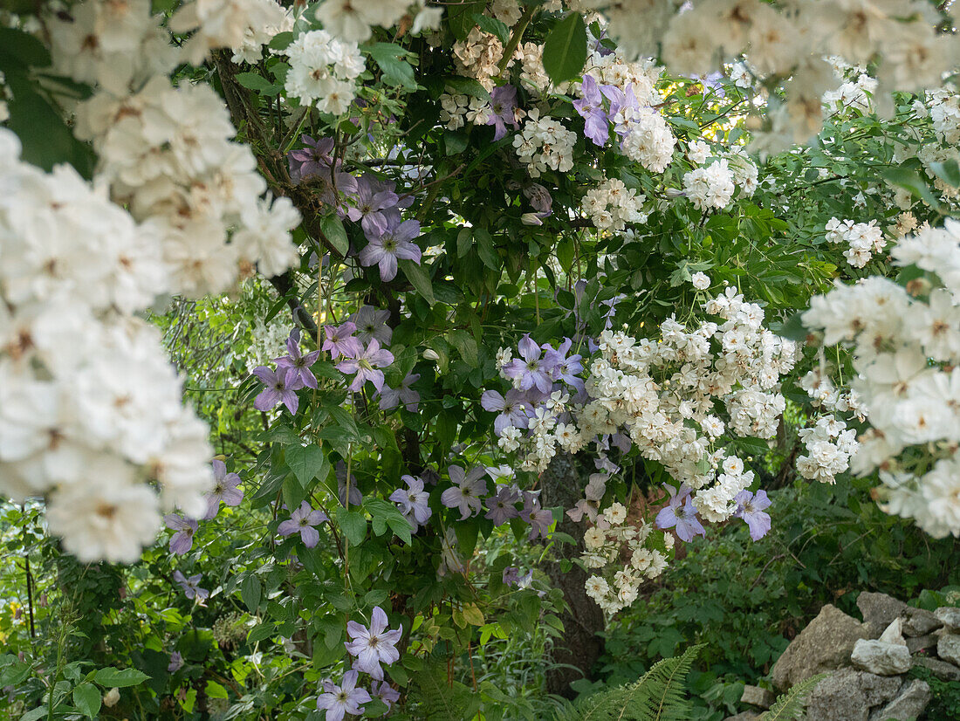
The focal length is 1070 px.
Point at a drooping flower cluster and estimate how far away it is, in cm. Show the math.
Pixel: (617, 548)
Edge pixels: (604, 612), (626, 509)
Apparent span = √((626 - 604)² + (612 - 509)²) = 105 px
Real span ≈ 20.9 cm
Distance from the camera = focal length × real span / apparent span = 1070 × 20.9 / 105 = 213.0 cm
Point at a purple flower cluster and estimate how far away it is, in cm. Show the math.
Pixel: (360, 204)
Edge pixels: (303, 135), (418, 262)
Apparent span = √((418 - 303)² + (262 - 135)²) = 171 px
Real span ≈ 30.5 cm
Distance from the camera = focal length × real span / apparent span = 1070 × 30.5 / 171 = 190.8 cm
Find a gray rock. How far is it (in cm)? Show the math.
Pixel: (819, 647)
Edge pixels: (774, 683), (855, 619)
Apparent span = √((855 - 774)² + (683 - 619)²) = 103 px
Real span ≈ 32.3 cm
Distance from the camera = focal length × real span / apparent span = 1070 × 32.3 / 103 = 335.5 cm
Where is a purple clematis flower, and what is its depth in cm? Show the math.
Pixel: (373, 643)
Edge pixels: (371, 675), (376, 606)
Apparent span = √((376 - 371)² + (675 - 606)²) = 69 px
Real span ≈ 13.1 cm
Distance from the camera = focal length × real span / apparent span = 1070 × 13.1 / 69 = 203.1 cm
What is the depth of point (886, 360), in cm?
116.2
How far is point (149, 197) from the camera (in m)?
1.101
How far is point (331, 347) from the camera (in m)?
1.868
